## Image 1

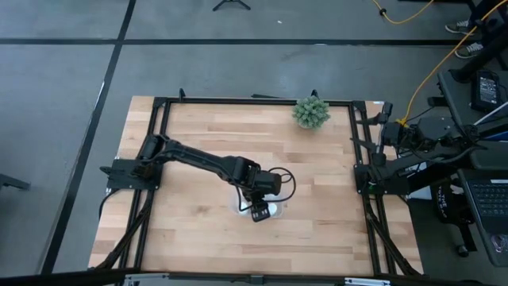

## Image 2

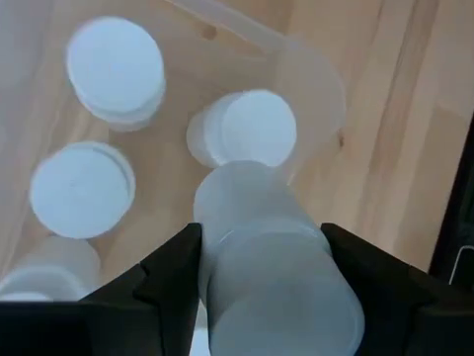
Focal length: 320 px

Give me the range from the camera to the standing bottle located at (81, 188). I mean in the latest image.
12.0cm

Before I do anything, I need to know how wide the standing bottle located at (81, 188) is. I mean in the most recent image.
3.9cm

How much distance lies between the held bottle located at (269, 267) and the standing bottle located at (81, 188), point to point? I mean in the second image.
8.3cm

